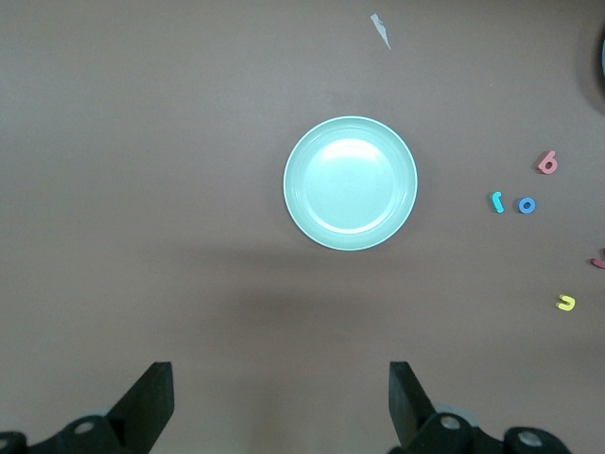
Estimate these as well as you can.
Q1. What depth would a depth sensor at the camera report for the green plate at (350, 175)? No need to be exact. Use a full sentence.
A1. Along the camera's viewing axis, the green plate at (350, 175) is 22 inches out.

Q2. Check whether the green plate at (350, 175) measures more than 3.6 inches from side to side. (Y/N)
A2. Y

